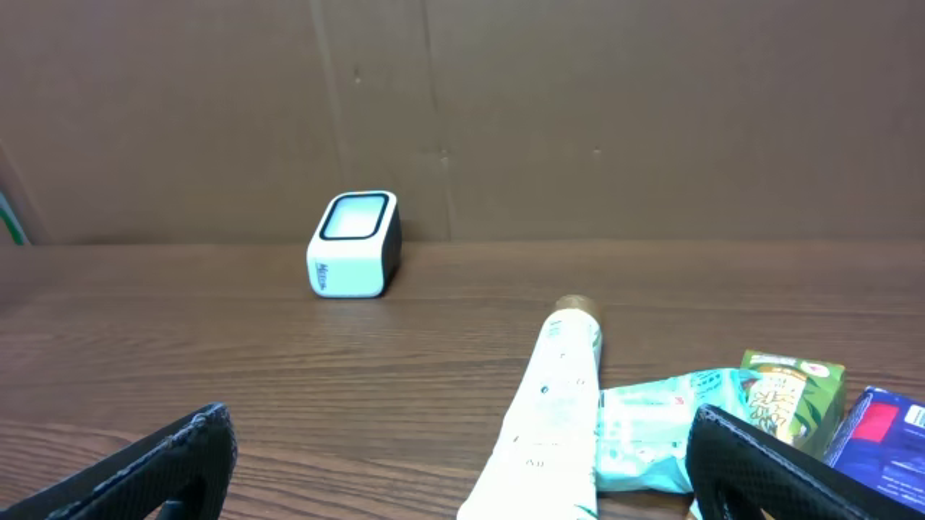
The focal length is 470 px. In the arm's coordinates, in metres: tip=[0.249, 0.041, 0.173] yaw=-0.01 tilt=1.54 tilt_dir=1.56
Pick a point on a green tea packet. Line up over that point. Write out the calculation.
Green tea packet: pixel (798, 390)
Where the gripper would land: below the picture
Error right in the picture ~ 0.181 m
Error up in the picture ~ 0.135 m
Picture right, in the arm's axes = (cos(yaw), sin(yaw)) = (cos(-0.01), sin(-0.01)) = (1.000, -0.010)
Picture up, in the arm's axes = (-sin(yaw), cos(yaw)) = (0.010, 1.000)
Move = error right * picture right + error up * picture up = 0.181 * (1.000, -0.010) + 0.135 * (0.010, 1.000) = (0.182, 0.133) m
New position = tip + move = (0.249, 0.041) + (0.182, 0.133) = (0.431, 0.174) m
Length of the move = sqrt(0.182**2 + 0.133**2) = 0.225 m
Lined up before moving (within 0.02 m)? 0.225 >= 0.02, so no
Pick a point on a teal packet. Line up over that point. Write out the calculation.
Teal packet: pixel (646, 410)
Where the gripper would land: below the picture
Error right in the picture ~ 0.103 m
Error up in the picture ~ 0.153 m
Picture right, in the arm's axes = (cos(yaw), sin(yaw)) = (cos(-0.01), sin(-0.01)) = (1.000, -0.010)
Picture up, in the arm's axes = (-sin(yaw), cos(yaw)) = (0.010, 1.000)
Move = error right * picture right + error up * picture up = 0.103 * (1.000, -0.010) + 0.153 * (0.010, 1.000) = (0.105, 0.152) m
New position = tip + move = (0.249, 0.041) + (0.105, 0.152) = (0.354, 0.193) m
Length of the move = sqrt(0.105**2 + 0.152**2) = 0.185 m
Lined up before moving (within 0.02 m)? 0.185 >= 0.02, so no
